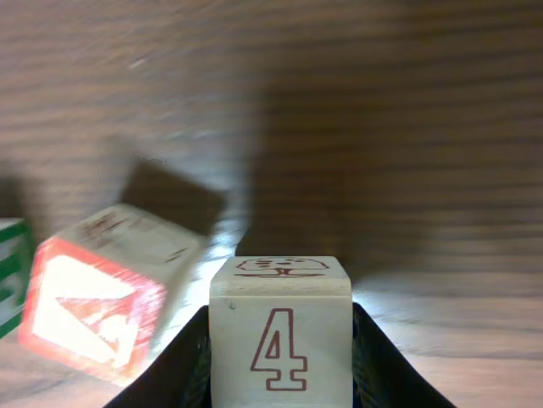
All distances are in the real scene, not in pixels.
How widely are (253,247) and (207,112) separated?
4.0 centimetres

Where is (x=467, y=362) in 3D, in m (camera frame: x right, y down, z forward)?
(0.059, 0.048, 0.109)

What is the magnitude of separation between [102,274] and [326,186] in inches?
2.39

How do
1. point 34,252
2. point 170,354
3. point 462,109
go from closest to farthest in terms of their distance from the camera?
point 170,354, point 462,109, point 34,252

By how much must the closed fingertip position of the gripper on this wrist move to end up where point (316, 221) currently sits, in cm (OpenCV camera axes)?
(1.2, -3.0, 0.9)

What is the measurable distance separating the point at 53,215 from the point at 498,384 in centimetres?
14.6

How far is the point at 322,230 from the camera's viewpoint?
0.105 meters

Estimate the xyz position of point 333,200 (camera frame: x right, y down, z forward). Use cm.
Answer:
(1.7, -0.1, 10.2)

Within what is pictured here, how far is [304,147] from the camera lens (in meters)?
0.099

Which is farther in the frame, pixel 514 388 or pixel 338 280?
pixel 514 388

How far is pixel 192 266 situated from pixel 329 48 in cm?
7.0

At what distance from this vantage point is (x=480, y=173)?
0.314 feet

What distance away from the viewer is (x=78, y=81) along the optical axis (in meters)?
0.102

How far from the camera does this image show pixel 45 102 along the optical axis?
10.5cm

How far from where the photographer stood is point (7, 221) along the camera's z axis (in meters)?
0.114

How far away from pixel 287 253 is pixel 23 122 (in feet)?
0.284

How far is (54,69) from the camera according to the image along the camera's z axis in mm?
103

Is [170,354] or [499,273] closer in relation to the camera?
[170,354]

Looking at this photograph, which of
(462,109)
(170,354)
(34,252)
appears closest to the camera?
(170,354)

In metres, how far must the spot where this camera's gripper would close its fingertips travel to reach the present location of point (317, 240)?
0.029

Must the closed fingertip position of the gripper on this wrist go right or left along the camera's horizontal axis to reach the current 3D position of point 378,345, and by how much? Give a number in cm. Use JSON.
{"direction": "right", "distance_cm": 2.1}

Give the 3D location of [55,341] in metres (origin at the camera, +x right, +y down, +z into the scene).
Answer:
(-0.053, 0.034, 0.090)

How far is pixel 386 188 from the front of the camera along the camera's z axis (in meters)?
0.100

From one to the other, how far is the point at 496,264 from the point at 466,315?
17mm

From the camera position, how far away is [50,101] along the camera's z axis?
105mm

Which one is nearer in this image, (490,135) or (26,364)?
(490,135)

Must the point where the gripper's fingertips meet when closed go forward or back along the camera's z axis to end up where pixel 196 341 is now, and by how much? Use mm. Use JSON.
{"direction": "back", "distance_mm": 21}
